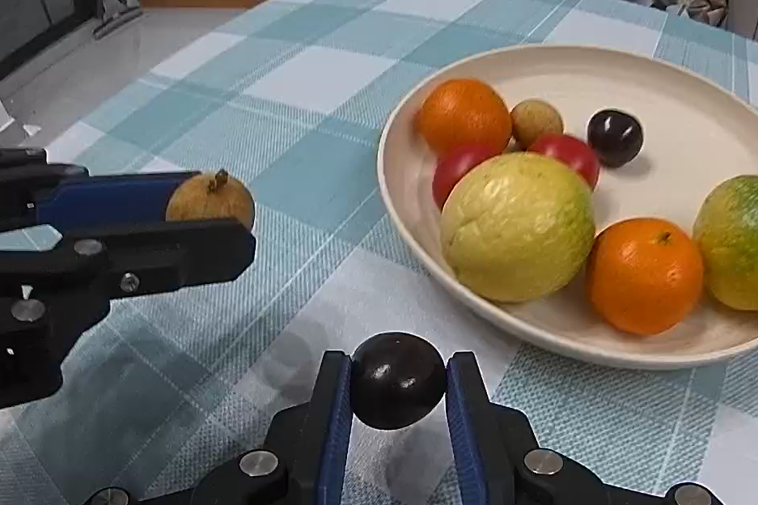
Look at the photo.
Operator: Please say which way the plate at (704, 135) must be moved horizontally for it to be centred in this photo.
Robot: Left
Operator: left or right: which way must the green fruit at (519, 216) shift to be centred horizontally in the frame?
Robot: Left
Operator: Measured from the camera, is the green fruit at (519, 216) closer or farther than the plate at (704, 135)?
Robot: Closer
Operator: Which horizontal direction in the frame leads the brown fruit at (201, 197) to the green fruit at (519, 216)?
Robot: Right
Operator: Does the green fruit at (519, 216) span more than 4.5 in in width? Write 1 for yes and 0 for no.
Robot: 0
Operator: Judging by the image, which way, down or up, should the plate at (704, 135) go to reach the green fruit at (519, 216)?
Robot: Down
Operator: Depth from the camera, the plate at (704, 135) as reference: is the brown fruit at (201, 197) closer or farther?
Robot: Closer
